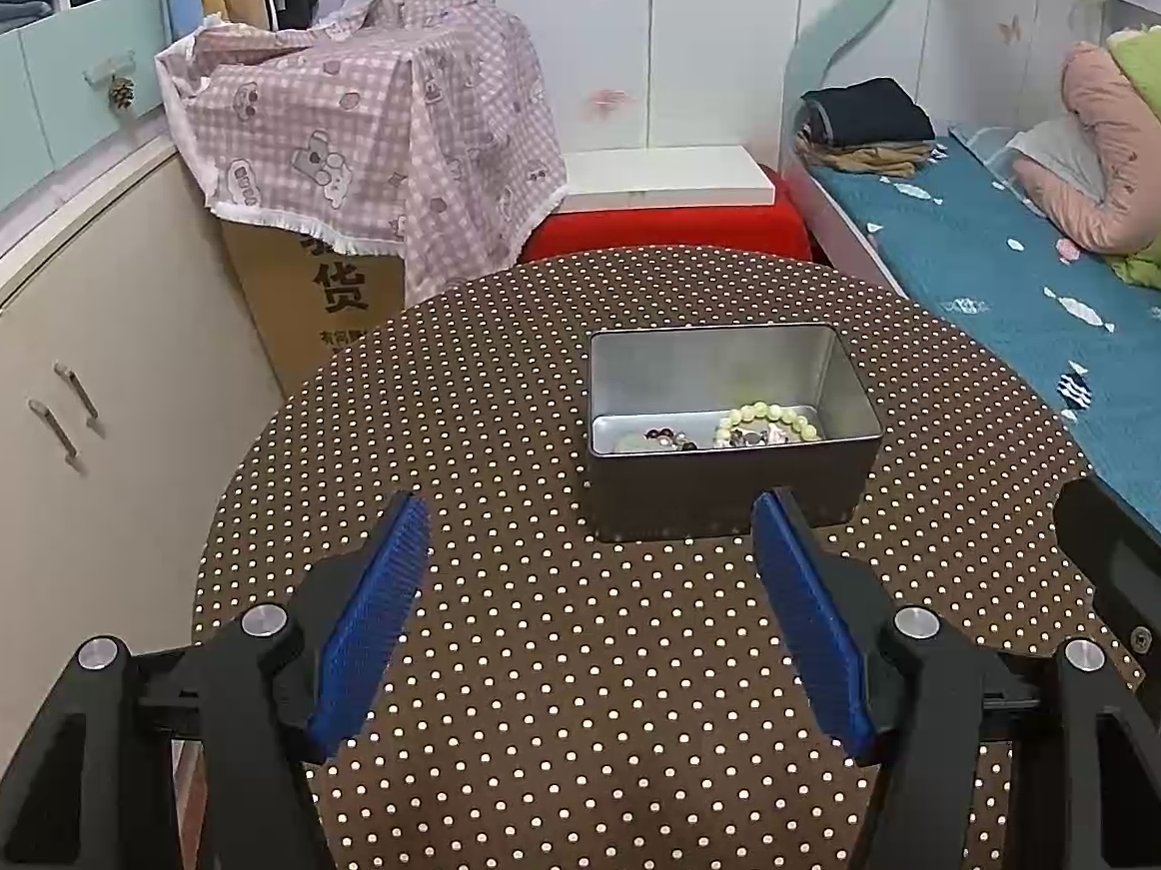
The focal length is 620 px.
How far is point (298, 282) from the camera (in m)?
1.051
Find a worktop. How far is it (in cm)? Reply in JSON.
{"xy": [593, 724], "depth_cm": 23.4}
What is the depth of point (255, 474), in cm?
35.5
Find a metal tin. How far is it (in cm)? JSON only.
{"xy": [733, 474], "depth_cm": 28.0}
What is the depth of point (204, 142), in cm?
84.9
